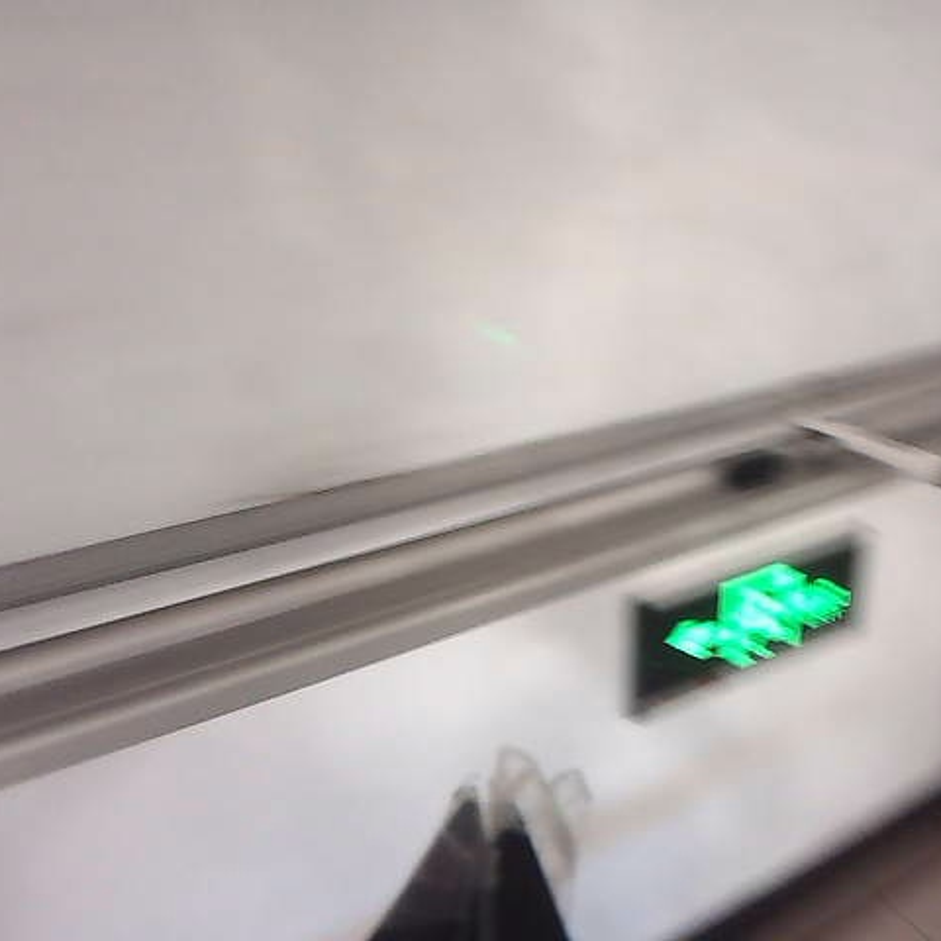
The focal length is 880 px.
Question: How far is the whiteboard at pixel [267, 249] from where the fingertips are?
Answer: Around 23.0 cm, I'd say.

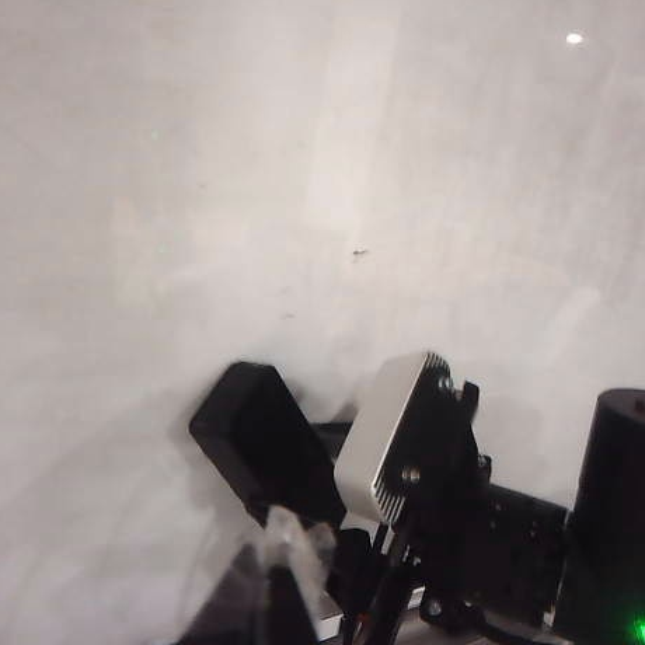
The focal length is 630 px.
Question: How far is the glossy whiteboard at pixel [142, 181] from where the fingertips are?
Answer: Around 16.7 cm, I'd say.

